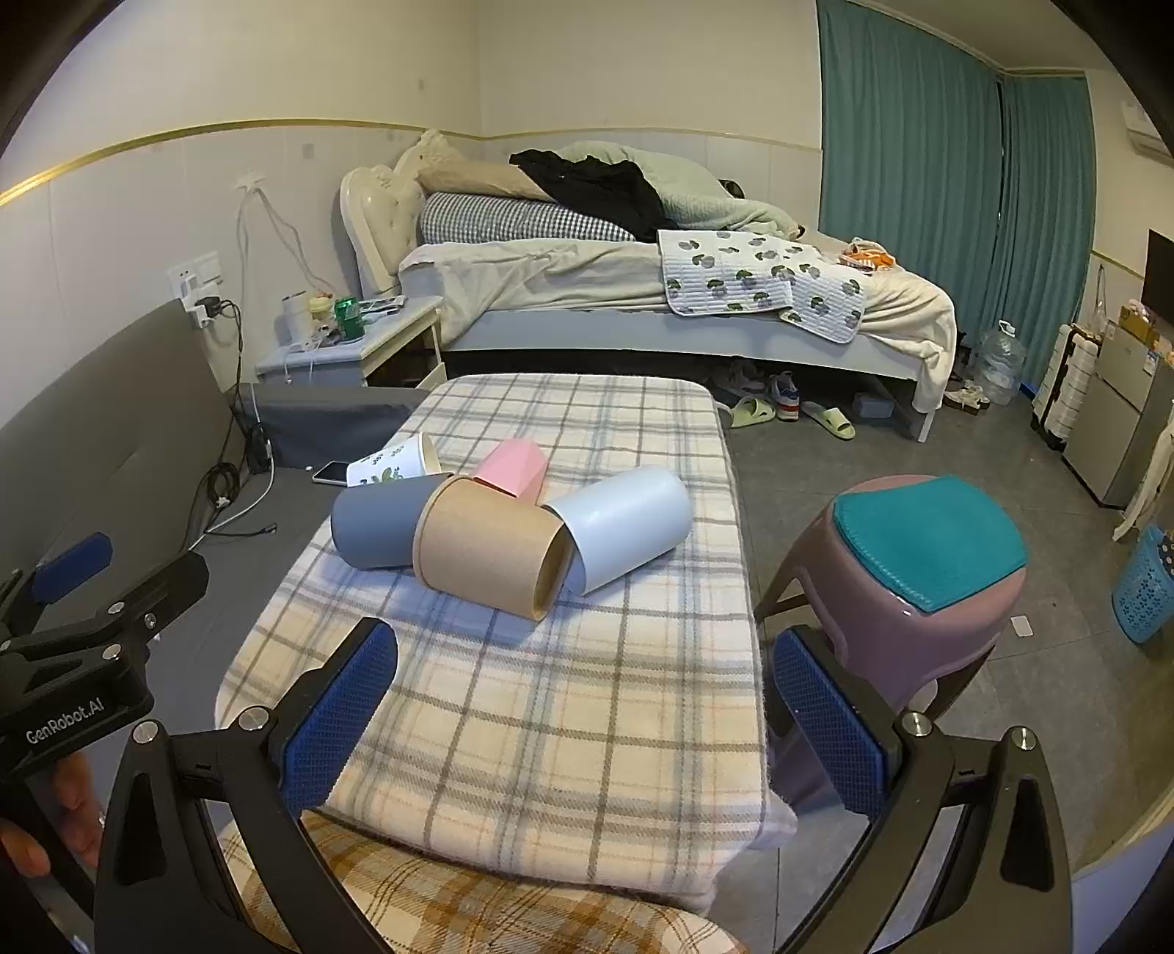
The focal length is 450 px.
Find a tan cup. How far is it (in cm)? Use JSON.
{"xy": [486, 548], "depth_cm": 27.6}
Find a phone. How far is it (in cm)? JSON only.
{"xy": [332, 475], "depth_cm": 79.3}
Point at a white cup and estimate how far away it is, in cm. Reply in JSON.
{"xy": [413, 455], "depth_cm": 37.4}
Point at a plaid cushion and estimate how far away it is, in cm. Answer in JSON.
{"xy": [454, 216], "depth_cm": 137.8}
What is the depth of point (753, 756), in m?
0.222
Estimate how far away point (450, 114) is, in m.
1.685
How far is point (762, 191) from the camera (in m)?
2.139
